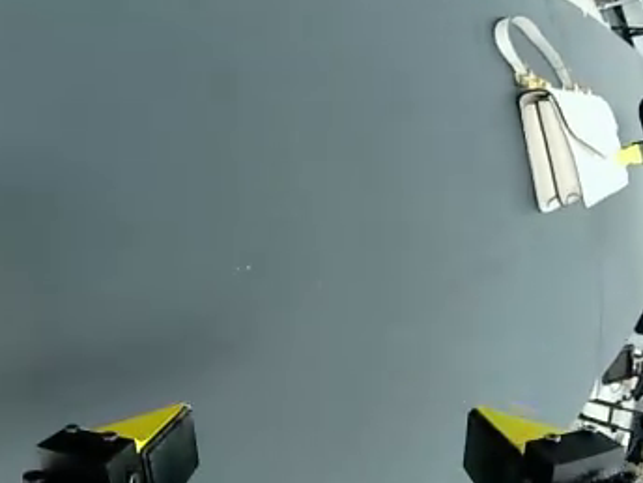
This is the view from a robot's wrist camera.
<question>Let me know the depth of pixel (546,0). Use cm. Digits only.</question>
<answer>47.5</answer>
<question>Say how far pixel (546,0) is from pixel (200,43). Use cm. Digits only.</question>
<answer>57.0</answer>
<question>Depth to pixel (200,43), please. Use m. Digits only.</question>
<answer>0.218</answer>
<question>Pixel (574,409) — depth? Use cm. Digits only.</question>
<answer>49.9</answer>
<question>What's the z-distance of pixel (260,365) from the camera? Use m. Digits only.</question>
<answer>0.237</answer>
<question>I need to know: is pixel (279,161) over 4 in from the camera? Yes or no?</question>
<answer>Yes</answer>
